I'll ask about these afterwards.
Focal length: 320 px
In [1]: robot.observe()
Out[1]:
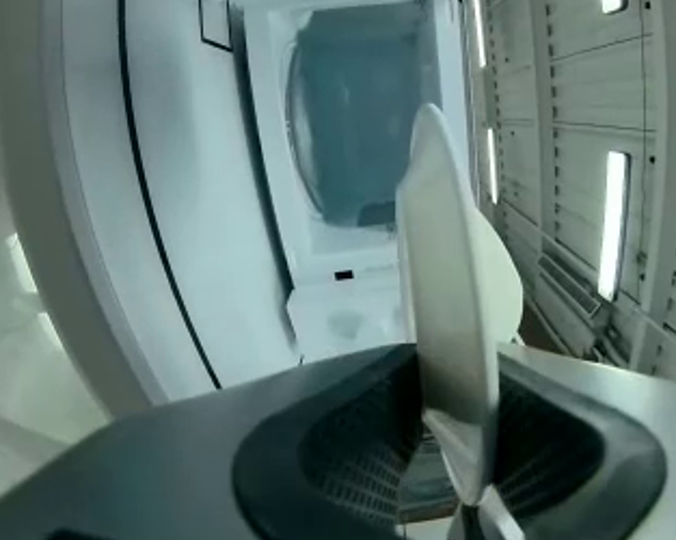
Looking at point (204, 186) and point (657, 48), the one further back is point (657, 48).
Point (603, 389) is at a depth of 6 centimetres.
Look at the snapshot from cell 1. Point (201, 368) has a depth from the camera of 27 centimetres.
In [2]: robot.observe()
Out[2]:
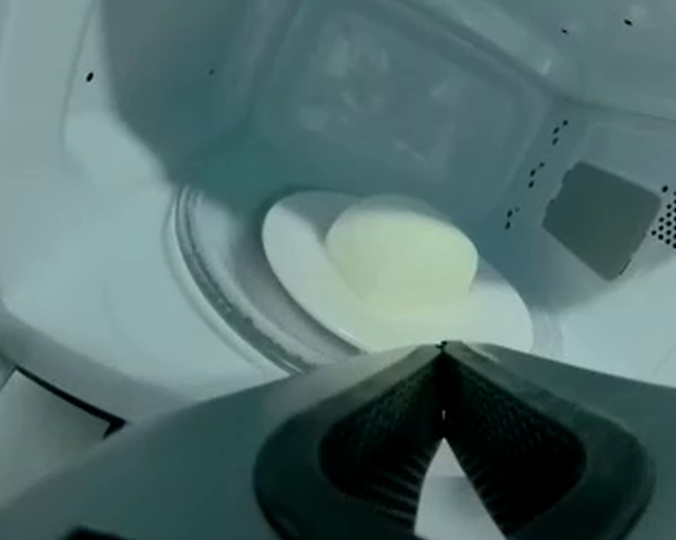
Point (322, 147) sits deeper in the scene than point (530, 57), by 10 centimetres.
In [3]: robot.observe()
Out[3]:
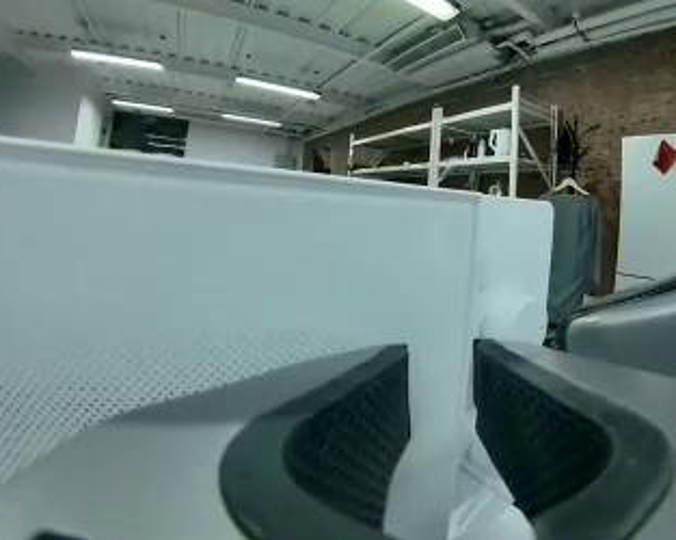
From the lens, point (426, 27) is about 258 centimetres away.
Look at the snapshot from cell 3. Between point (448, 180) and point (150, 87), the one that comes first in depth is point (448, 180).
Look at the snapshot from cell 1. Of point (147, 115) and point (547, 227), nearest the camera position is point (147, 115).
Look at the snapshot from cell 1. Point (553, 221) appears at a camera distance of 346 centimetres.
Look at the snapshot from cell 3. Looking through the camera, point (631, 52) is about 152 centimetres away.
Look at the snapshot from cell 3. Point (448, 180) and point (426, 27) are 171 centimetres apart.
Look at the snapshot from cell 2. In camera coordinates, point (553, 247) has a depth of 23 centimetres.
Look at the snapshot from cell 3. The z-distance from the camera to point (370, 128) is 451 centimetres.
